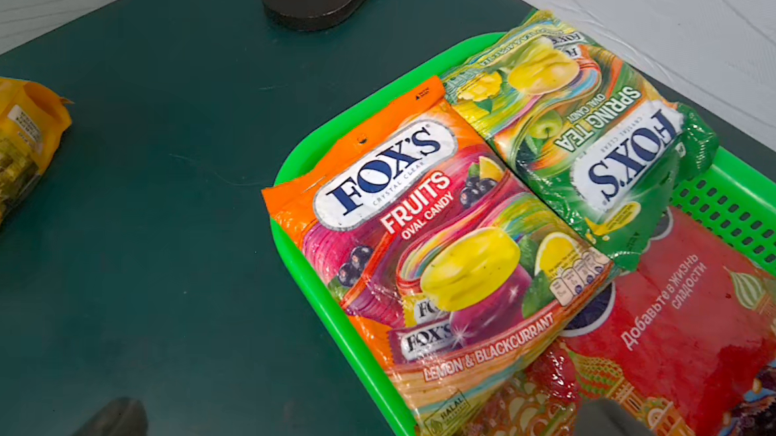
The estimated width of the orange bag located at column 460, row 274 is 123 mm.
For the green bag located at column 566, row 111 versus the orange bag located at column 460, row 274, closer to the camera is the orange bag.
